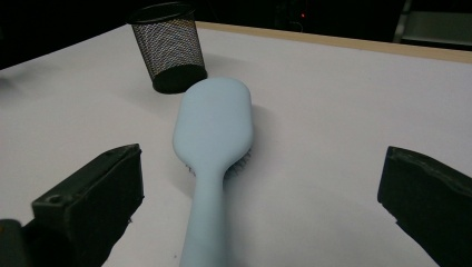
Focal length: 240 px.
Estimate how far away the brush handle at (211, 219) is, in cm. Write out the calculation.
Physical size ≈ 2.4 cm
Edges: (189, 219), (225, 219)
Size in pixels = 225 − 189 = 36 px
Depth = focal length × physical size ÷ size in pixels = 240 × 2.4 ÷ 36 = 16.0 cm
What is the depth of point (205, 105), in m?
0.226
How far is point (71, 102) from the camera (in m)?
0.358
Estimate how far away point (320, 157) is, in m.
0.216
